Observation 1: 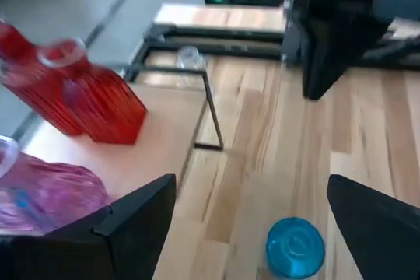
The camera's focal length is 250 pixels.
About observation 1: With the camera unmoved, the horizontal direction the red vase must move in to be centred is right.
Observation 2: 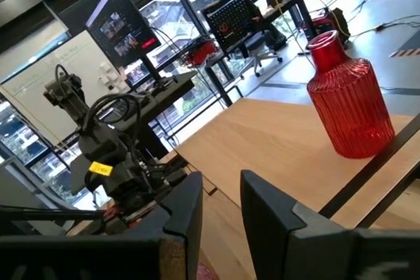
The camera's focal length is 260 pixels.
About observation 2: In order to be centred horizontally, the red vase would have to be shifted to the left.
